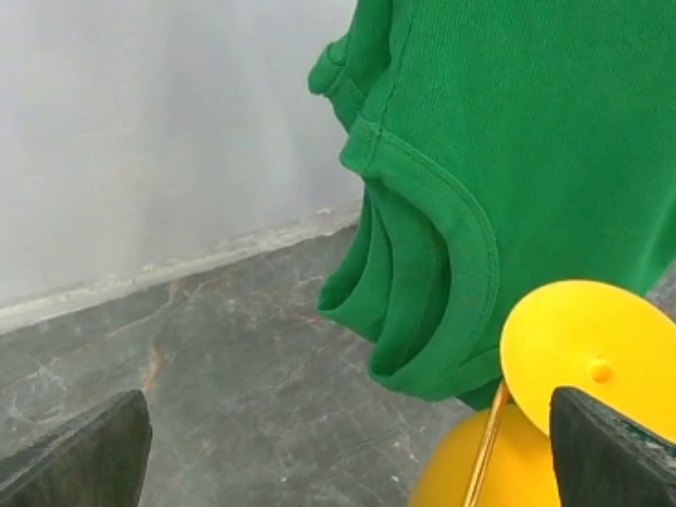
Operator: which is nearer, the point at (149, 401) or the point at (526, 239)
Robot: point at (526, 239)
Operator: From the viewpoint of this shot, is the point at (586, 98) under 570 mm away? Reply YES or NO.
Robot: YES.
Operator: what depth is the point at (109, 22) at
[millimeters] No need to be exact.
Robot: 412
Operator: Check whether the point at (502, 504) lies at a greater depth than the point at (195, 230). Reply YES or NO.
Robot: NO.
